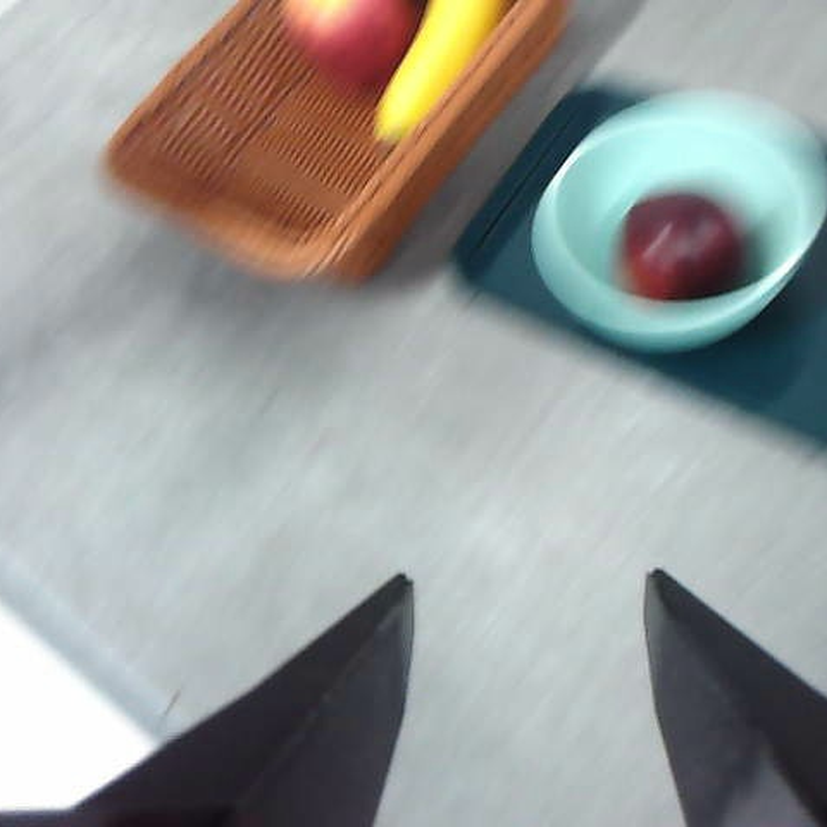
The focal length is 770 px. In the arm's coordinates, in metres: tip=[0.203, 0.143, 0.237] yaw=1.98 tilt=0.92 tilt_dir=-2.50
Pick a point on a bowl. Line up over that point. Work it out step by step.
Bowl: at (650, 152)
Spot straight below the gripper: (678, 754)
Gap right in the image ≈ 0.014 m (measured in the arm's xy plane; from this camera angle, the point appears left of the landing spot)
Gap up in the image ≈ 0.269 m
Image right, in the arm's axes = (cos(yaw), sin(yaw)) = (cos(1.98), sin(1.98)) = (-0.398, 0.917)
Image up, in the arm's axes = (-sin(yaw), cos(yaw)) = (-0.917, -0.398)
Move = gap right · image right + gap up · image up = 0.014 · (-0.398, 0.917) + 0.269 · (-0.917, -0.398) = (-0.252, -0.094) m
Goal = tip + move = (0.203, 0.143) + (-0.252, -0.094) = (-0.049, 0.049) m
Distance to move = √((-0.252)² + (-0.094)²) = 0.269 m
Lined up to begin with (within 0.02 m)? 0.269 ≥ 0.02, so no
